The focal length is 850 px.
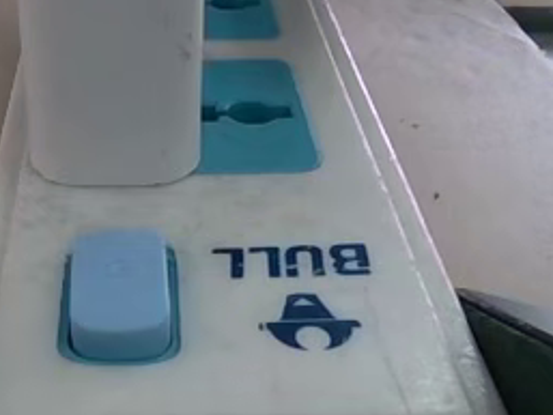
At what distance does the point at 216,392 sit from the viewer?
0.084 m

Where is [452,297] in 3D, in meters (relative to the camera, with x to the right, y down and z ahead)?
(0.019, 0.010, 0.100)

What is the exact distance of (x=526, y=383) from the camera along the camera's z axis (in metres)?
0.086

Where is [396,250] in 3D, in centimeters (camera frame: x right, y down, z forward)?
(1.4, 0.5, 10.6)

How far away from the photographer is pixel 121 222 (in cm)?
10.5

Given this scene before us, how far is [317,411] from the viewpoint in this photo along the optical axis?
0.271 ft

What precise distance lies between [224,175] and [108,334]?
0.121ft

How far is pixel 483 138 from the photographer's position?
20.6cm

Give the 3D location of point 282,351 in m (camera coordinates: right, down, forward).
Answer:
(0.001, 0.015, 0.089)

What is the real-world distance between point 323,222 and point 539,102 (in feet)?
0.420

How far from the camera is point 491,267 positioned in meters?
0.166

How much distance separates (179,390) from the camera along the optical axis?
8.3 cm

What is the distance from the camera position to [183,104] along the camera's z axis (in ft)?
0.356

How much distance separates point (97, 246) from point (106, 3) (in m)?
0.028

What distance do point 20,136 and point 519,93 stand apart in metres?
0.142

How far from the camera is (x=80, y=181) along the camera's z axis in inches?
4.32

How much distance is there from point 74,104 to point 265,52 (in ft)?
0.163
